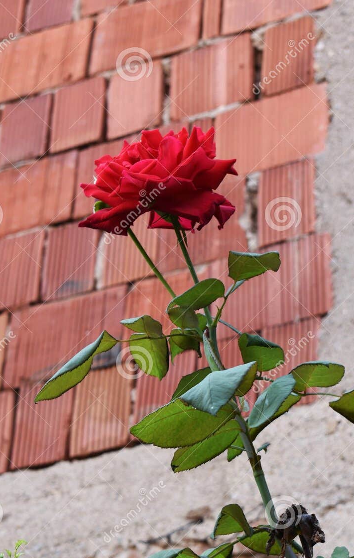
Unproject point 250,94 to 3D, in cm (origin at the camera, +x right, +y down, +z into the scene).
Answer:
(18, -44, 231)

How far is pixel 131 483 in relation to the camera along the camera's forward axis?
198cm

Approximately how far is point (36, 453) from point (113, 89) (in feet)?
3.15

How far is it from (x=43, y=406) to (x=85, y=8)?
1.13 meters

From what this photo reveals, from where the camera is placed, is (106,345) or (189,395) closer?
(189,395)

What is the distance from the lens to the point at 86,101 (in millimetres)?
2518

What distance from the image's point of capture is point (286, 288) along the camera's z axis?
2.04 metres

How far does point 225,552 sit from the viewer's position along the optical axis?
1004 millimetres

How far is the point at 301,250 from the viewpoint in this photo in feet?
6.79

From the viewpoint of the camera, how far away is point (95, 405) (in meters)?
2.12

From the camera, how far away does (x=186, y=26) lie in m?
2.48

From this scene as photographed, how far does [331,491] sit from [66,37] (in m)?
1.47

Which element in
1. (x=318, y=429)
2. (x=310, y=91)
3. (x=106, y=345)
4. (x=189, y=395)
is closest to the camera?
(x=189, y=395)

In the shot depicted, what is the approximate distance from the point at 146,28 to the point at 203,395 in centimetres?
186

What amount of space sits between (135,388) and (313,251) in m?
0.48

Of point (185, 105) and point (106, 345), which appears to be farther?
point (185, 105)

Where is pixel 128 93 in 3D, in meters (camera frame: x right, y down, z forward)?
(-0.12, -0.47, 2.47)

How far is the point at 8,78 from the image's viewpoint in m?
2.67

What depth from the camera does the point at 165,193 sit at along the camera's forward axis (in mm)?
1031

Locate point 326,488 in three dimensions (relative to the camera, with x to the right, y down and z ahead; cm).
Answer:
(28, 40, 181)

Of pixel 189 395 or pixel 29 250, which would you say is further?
pixel 29 250

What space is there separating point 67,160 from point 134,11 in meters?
0.46

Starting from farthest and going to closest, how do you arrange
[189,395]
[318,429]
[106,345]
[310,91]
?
[310,91], [318,429], [106,345], [189,395]
